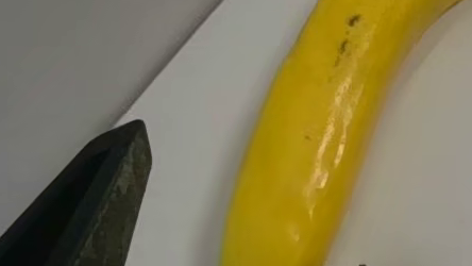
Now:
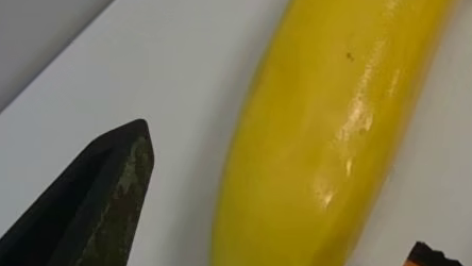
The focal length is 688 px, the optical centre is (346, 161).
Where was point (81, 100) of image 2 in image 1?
hidden
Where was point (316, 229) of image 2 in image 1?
[289, 260]
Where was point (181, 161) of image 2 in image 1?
[197, 214]
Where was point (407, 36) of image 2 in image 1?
[349, 119]
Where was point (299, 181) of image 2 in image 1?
[276, 227]
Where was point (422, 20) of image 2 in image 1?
[360, 106]
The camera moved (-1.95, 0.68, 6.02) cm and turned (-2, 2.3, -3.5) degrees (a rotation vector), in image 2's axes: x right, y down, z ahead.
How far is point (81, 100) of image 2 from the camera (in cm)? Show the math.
Same point in image 1: hidden, so can't triangulate
Depth: about 18.6 cm
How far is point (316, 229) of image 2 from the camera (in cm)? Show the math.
Same point in image 1: (289, 260)
Lens distortion: small
Corrected for the turn = (289, 260) rotated by (2, -2.3, 3.5) degrees = (256, 231)
Disparity in x = 256 - 316 = -60 px
Pixels from centre = 256 - 346 = -90 px
Depth = (focal length * move right - pixels from centre * move ahead) / disparity = (688 * (-1.95) - (-90) * 6.02) / (-60) = (-1341.6 - (-541.8)) / (-60) = -799.8 / (-60) = 13.3 cm
